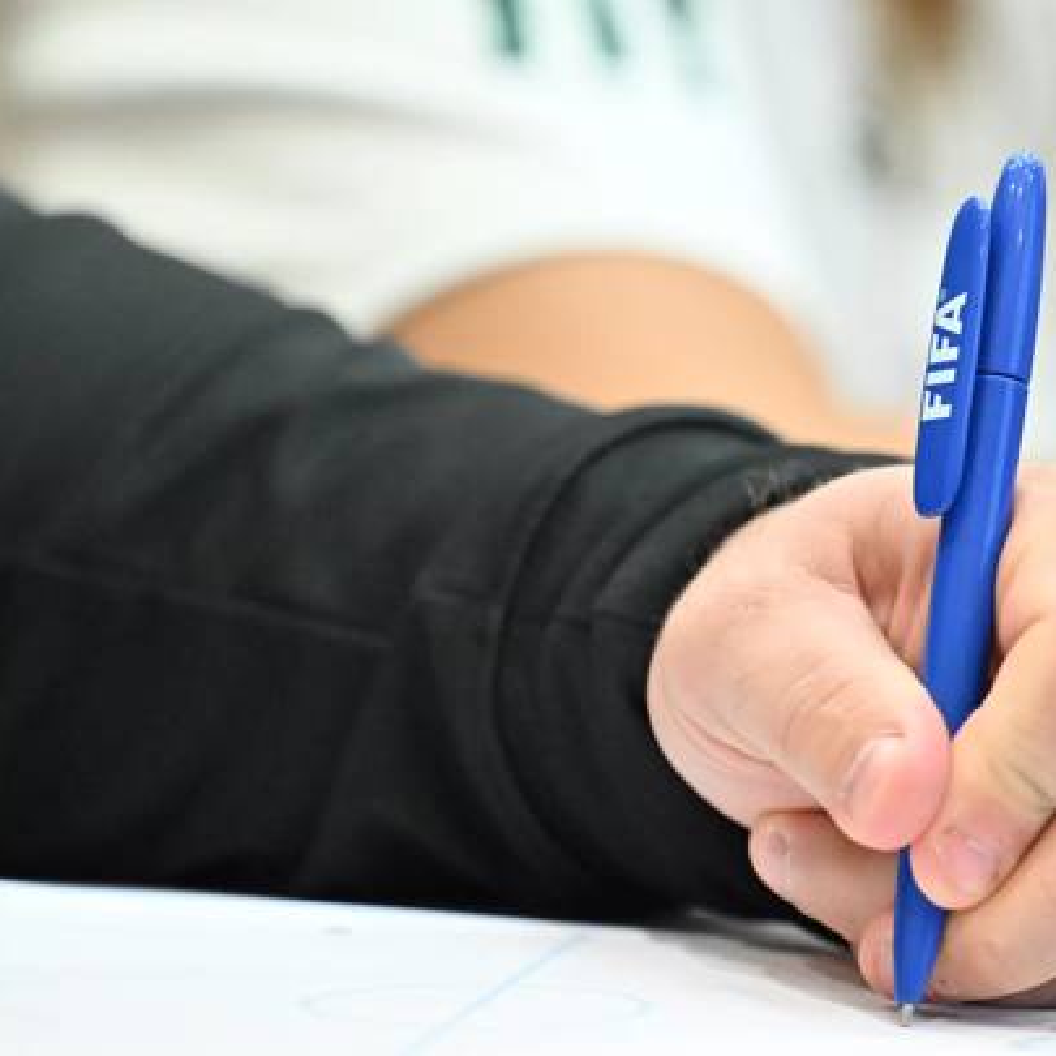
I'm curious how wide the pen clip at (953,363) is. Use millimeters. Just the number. 8
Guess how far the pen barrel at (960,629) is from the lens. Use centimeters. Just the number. 63.5
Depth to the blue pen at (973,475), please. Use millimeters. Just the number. 637
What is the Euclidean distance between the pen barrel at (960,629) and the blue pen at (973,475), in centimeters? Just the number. 2.4
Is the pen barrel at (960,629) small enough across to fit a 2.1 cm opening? yes
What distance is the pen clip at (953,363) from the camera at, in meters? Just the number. 0.634
